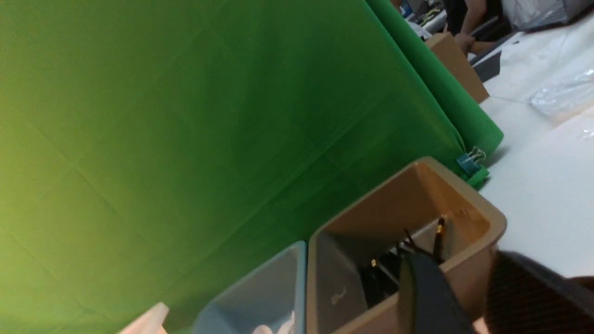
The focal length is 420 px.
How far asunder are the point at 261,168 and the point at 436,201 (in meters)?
0.28

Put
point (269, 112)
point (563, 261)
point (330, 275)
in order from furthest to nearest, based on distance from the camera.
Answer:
point (269, 112) → point (330, 275) → point (563, 261)

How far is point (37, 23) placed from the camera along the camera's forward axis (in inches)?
24.31

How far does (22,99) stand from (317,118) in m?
0.46

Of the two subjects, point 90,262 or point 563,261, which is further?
point 90,262

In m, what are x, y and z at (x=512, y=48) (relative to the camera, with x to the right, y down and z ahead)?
(0.543, -0.333, 1.113)

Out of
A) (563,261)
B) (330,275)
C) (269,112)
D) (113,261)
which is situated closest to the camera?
(563,261)

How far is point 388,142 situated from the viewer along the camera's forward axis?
2.128 feet

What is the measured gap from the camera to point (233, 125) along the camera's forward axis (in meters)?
0.65

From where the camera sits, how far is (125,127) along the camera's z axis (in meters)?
0.66

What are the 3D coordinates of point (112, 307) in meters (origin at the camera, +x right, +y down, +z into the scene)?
(-0.346, 0.238, 0.757)

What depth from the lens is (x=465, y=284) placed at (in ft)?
1.30

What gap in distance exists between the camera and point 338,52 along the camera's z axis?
610mm

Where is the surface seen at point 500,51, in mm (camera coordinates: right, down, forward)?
(533, -339, 1161)

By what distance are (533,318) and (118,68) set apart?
66.1 centimetres

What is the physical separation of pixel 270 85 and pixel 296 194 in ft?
0.58

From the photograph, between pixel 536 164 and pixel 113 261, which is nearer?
pixel 536 164

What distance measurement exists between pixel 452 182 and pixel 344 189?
0.19 m

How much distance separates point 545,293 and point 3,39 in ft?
2.52

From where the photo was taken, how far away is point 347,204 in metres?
0.68

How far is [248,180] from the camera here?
67.6 centimetres

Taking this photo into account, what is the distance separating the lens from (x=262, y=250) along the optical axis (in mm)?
711

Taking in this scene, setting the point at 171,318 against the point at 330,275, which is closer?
the point at 330,275
